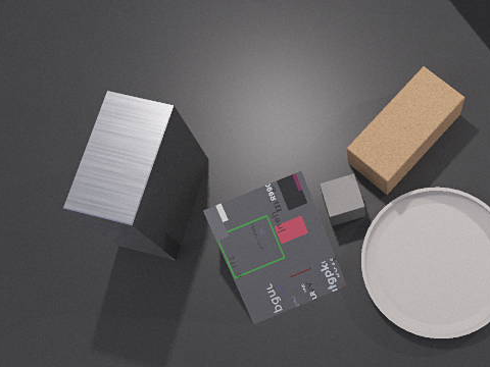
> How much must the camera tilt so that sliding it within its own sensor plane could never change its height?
20 degrees
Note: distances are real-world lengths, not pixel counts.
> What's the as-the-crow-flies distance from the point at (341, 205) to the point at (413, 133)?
9.0 cm
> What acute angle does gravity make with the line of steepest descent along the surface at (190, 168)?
0 degrees
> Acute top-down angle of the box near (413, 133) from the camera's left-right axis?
46 degrees
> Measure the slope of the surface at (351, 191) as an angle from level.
0 degrees
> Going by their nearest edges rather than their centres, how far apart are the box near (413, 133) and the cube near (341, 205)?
1.1 cm
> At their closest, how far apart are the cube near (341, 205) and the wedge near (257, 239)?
0.8 cm
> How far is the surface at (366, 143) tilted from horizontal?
0 degrees
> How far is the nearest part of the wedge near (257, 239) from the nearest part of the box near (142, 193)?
2.9 cm
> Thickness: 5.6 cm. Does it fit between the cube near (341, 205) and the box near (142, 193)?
yes
